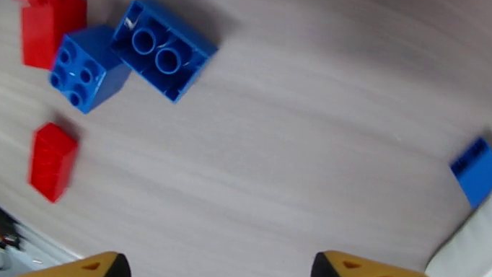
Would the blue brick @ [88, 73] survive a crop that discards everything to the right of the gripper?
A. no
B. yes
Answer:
B
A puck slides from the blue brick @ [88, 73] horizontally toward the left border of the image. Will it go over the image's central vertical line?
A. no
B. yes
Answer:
A
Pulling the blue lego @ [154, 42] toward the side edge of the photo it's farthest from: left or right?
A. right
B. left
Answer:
A
